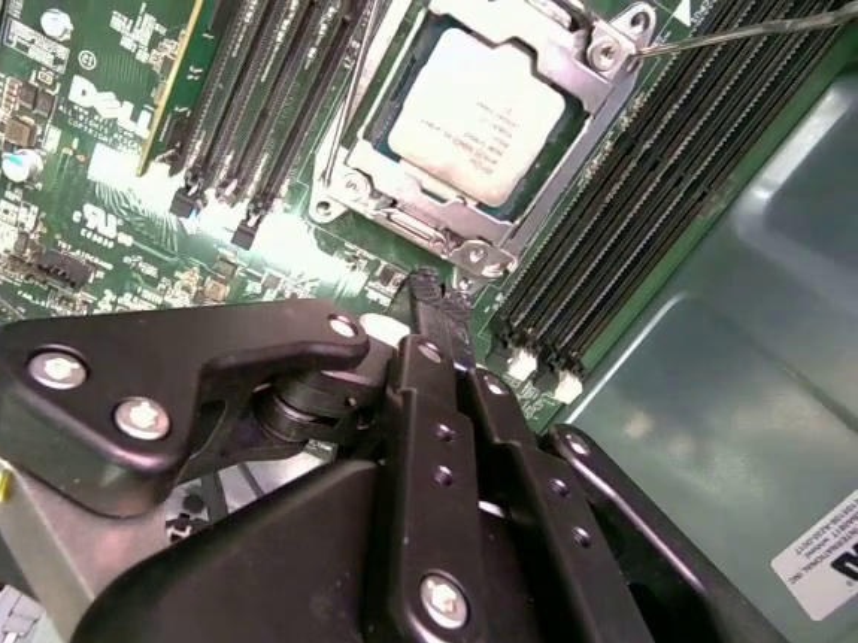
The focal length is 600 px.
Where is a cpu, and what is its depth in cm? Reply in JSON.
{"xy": [478, 112], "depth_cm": 17.6}
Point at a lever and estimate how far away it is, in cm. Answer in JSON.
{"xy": [743, 32], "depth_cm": 13.4}
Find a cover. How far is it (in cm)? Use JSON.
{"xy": [584, 140], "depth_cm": 18.5}
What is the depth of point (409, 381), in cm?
10.6
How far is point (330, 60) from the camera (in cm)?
17.4
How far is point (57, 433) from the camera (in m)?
0.06
